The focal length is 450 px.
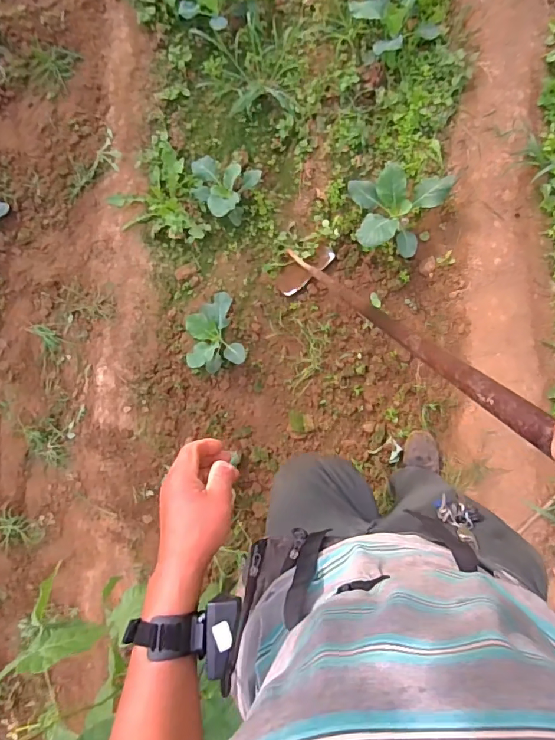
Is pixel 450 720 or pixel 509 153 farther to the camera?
pixel 509 153

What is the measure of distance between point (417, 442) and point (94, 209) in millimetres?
1403

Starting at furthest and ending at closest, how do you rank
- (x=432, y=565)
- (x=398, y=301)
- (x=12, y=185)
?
(x=12, y=185)
(x=398, y=301)
(x=432, y=565)

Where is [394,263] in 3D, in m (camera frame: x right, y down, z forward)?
(0.391, -0.355, 1.483)

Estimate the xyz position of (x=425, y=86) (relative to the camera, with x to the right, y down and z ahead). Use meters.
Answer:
(0.483, -0.921, 1.440)

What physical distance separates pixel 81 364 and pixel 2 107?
1.054 m

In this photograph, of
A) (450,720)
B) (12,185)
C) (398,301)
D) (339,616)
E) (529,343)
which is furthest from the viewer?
(12,185)

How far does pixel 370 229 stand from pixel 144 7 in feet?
3.852

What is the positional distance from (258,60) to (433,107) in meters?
0.599

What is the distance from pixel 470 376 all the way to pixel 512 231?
3.905 feet

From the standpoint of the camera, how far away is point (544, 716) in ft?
0.706

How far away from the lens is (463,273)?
139.0 centimetres

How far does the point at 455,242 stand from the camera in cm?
142.7

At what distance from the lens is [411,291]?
1.463 metres

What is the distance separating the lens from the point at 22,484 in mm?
1765

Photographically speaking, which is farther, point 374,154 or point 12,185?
point 12,185

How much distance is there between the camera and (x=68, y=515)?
1711 mm

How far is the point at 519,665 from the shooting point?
255mm

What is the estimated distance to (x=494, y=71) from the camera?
1396mm

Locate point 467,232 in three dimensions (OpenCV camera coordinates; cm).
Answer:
(60.6, -43.7, 140.3)

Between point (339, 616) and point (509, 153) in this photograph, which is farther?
point (509, 153)

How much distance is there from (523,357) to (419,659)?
126.0cm

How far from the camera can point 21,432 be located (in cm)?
179.9
